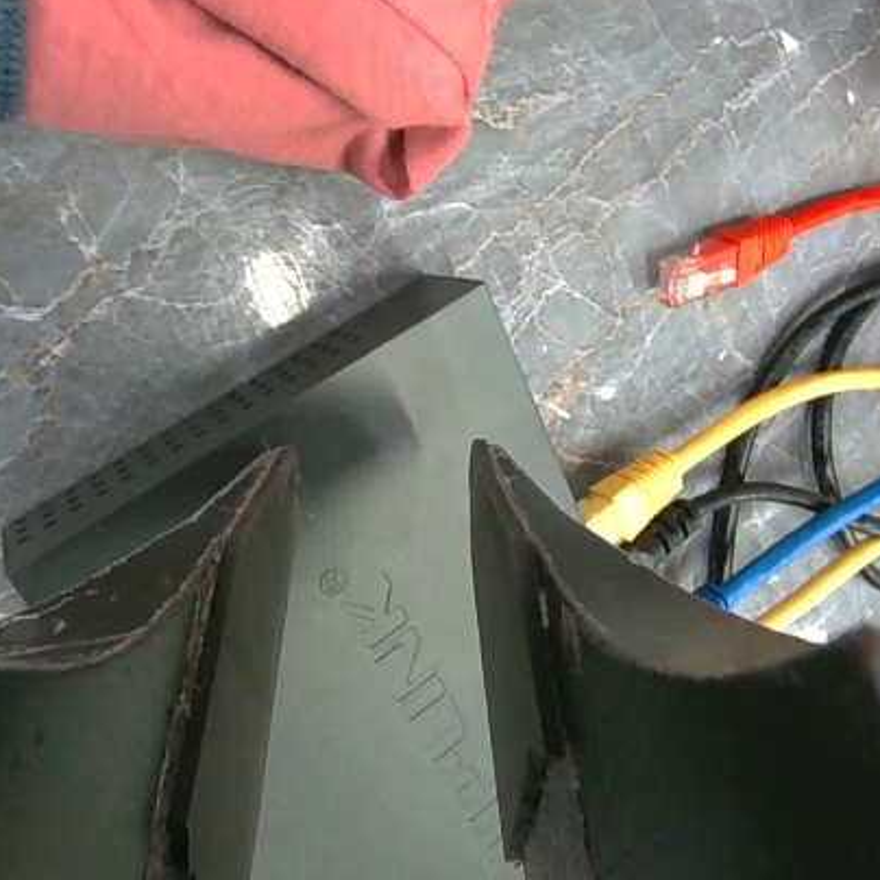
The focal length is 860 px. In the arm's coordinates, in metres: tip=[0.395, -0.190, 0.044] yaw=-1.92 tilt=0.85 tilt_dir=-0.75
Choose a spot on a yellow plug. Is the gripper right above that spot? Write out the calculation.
Yellow plug: pixel (624, 499)
Where the gripper would land: (353, 454)
Gap right in the image ≈ 0.072 m
Gap up in the image ≈ -0.020 m
Image right, in the arm's axes = (cos(yaw), sin(yaw)) = (cos(-1.92), sin(-1.92)) = (-0.342, -0.940)
Image up, in the arm's axes = (-sin(yaw), cos(yaw)) = (0.940, -0.342)
Move = gap right × image right + gap up × image up = 0.072 × (-0.342, -0.940) + (-0.020) × (0.940, -0.342) = (-0.043, -0.061) m
Target = tip + move = (0.395, -0.190) + (-0.043, -0.061) = (0.352, -0.251) m
Distance to move = √((-0.043)² + (-0.061)²) = 0.075 m
Lined up (within 0.02 m)? 0.075 ≥ 0.02, so no
